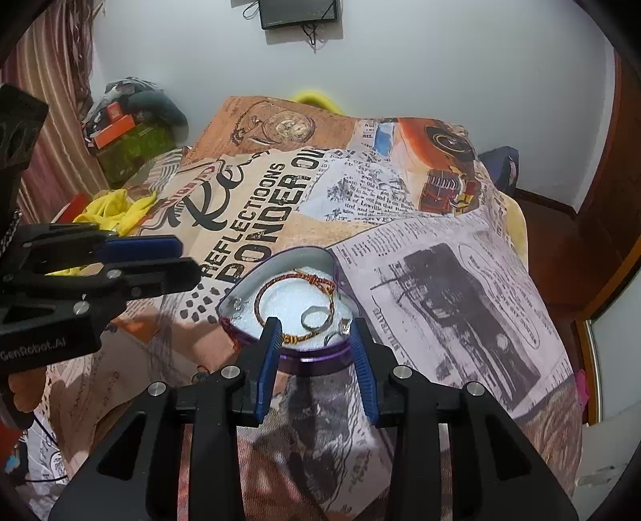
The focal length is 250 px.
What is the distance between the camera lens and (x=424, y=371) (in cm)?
14.4

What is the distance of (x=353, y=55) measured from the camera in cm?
92.6

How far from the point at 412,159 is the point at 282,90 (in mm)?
1080

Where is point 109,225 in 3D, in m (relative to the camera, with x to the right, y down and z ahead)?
(-0.522, -0.104, 0.475)

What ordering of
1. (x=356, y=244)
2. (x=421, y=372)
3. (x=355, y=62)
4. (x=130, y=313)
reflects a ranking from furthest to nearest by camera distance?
(x=355, y=62) > (x=356, y=244) > (x=130, y=313) > (x=421, y=372)

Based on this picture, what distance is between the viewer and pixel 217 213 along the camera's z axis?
0.31m

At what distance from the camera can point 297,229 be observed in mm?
270

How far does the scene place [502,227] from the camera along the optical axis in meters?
0.33

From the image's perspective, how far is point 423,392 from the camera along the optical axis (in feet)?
0.22

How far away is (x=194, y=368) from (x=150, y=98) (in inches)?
67.51

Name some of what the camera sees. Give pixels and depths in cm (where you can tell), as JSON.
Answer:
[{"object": "stone ring", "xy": [345, 327]}, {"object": "bedspread", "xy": [441, 301], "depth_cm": 18.6}, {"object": "small stud", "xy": [237, 305], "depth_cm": 17.2}, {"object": "purple heart-shaped box", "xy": [281, 257], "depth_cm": 20.6}, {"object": "red-gold braided bracelet", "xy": [261, 305]}, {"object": "silver ring", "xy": [305, 319]}]

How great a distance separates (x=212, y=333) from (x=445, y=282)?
0.21m

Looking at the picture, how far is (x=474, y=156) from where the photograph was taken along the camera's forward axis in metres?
0.49

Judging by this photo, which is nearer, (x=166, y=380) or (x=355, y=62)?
(x=166, y=380)

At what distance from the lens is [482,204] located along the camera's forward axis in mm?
310

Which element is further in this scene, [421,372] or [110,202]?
[110,202]

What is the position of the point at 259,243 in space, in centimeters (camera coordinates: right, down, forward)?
(-5.9, -2.5, 27.0)

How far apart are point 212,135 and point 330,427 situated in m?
0.68
